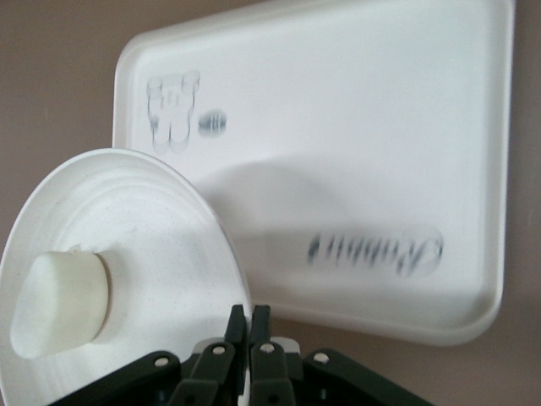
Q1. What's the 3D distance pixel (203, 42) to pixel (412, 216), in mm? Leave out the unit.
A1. 213

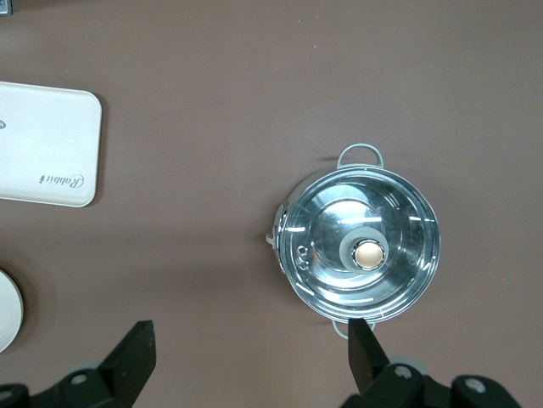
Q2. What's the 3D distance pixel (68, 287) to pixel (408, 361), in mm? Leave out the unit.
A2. 692

